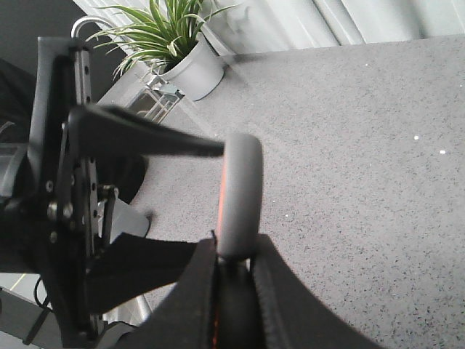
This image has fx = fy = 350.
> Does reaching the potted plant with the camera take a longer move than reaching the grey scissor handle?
Yes.
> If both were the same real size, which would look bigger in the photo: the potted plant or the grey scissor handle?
The grey scissor handle.
